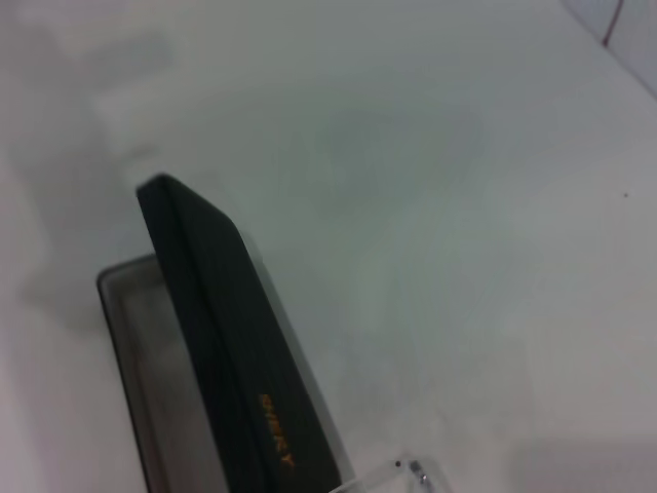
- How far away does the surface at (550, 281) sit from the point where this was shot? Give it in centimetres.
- ~37.6 centimetres
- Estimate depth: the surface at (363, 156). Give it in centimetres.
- ~43.0 centimetres
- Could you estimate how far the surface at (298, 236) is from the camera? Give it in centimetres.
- ~39.0 centimetres
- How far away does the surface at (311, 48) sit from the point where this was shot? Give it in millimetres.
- ~491 millimetres
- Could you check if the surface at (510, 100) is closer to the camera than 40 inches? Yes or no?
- yes
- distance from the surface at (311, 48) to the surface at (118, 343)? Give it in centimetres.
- ~27.4 centimetres
